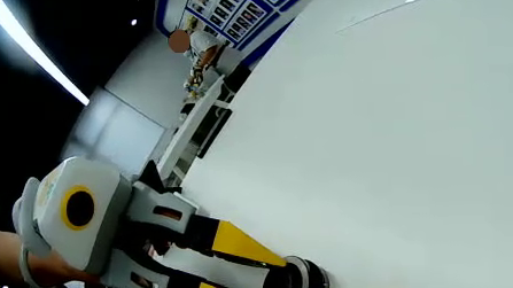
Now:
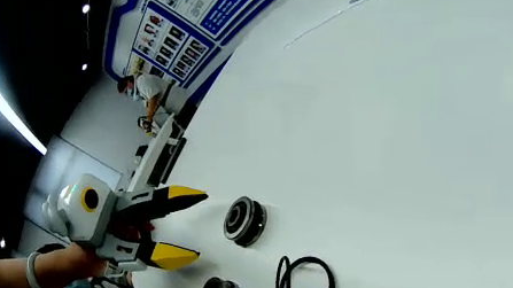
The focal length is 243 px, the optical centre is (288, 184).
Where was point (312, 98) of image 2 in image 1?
[417, 109]
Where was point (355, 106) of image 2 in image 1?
[494, 154]
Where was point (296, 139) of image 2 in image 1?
[390, 175]
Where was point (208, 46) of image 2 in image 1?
[266, 10]
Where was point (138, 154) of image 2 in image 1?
[183, 111]
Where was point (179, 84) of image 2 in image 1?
[233, 45]
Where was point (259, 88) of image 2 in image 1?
[329, 69]
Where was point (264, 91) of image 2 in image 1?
[335, 74]
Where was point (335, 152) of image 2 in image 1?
[458, 232]
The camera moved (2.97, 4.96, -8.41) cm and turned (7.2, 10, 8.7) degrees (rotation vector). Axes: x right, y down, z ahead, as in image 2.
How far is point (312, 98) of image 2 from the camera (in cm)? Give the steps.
In image 1: (417, 109)
Lens distortion: too large to triangulate
Depth: about 25.2 cm
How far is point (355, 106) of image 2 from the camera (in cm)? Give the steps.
In image 1: (494, 154)
Lens distortion: too large to triangulate
Depth: about 19.5 cm
